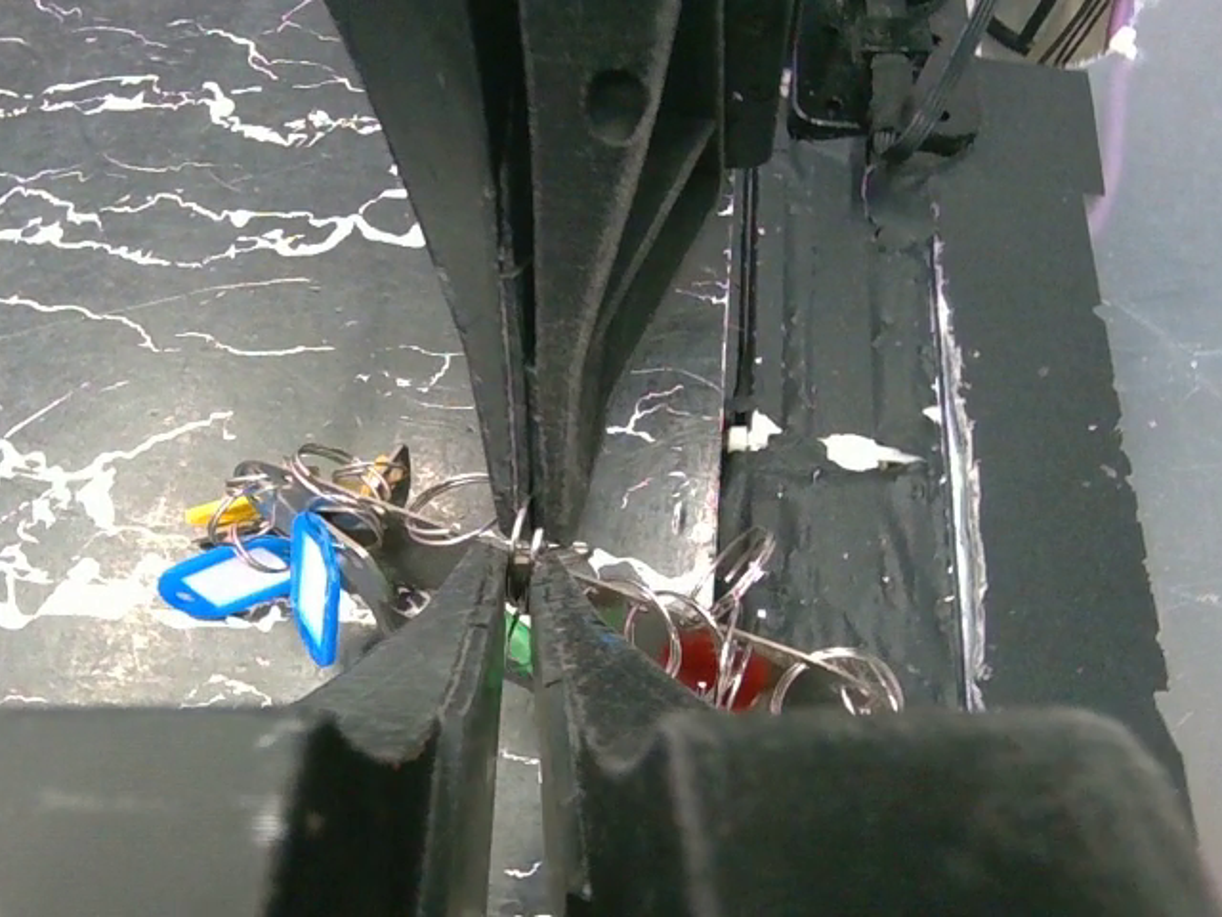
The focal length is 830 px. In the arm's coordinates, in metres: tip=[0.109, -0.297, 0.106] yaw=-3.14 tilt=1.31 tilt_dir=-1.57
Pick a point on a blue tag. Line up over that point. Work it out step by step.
Blue tag: at (212, 587)
Where the gripper would land: (517, 668)
Error right in the picture ~ -0.085 m
Error up in the picture ~ 0.020 m
Picture right, in the arm's axes = (cos(yaw), sin(yaw)) = (cos(-3.14), sin(-3.14)) = (-1.000, -0.002)
Picture up, in the arm's axes = (-sin(yaw), cos(yaw)) = (0.002, -1.000)
Move = error right * picture right + error up * picture up = -0.085 * (-1.000, -0.002) + 0.020 * (0.002, -1.000) = (0.085, -0.020) m
Target = tip + move = (0.109, -0.297) + (0.085, -0.020) = (0.194, -0.317) m
Length of the move = sqrt(0.085**2 + (-0.020)**2) = 0.087 m
Lined up before the move (within 0.02 m)? 0.087 >= 0.02, so no
